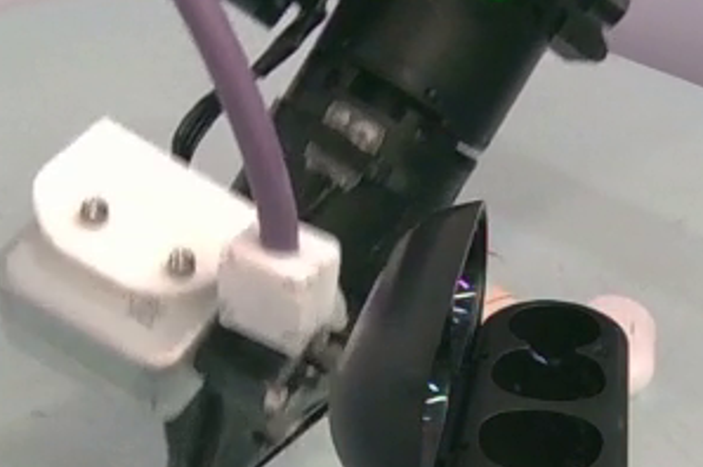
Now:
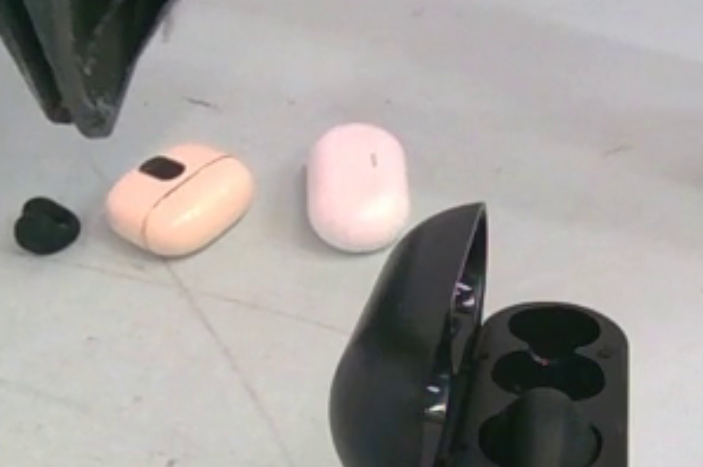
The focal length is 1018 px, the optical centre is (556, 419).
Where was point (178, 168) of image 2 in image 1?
hidden
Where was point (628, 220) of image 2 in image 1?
out of view
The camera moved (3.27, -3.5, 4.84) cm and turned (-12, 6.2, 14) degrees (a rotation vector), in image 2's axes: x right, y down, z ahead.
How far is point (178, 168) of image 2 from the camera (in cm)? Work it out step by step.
Same point in image 1: hidden, so can't triangulate
Depth by eye ≈ 39.3 cm
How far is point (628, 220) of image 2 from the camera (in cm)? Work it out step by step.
Same point in image 1: out of view, so can't triangulate
Depth by eye ≈ 42.2 cm
